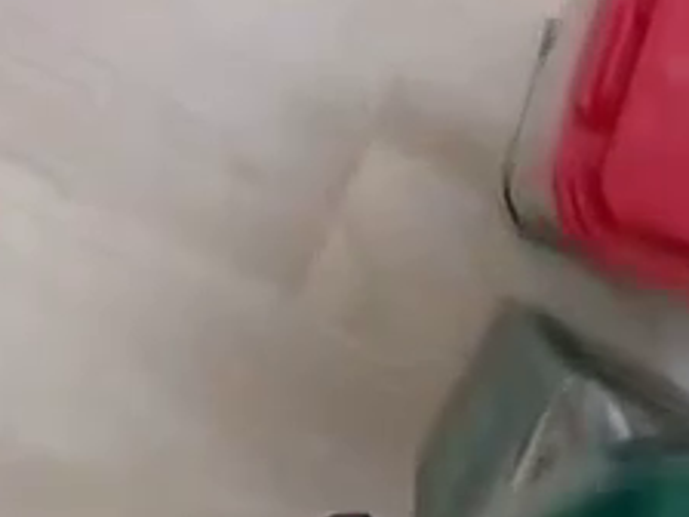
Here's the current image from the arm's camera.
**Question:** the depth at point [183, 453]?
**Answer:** 19.8 cm.

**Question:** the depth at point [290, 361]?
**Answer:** 19.5 cm.

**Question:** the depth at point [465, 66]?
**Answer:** 18.9 cm.

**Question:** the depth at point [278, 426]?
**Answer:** 19.6 cm.

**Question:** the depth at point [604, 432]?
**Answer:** 10.4 cm.

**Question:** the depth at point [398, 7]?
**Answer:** 18.9 cm.

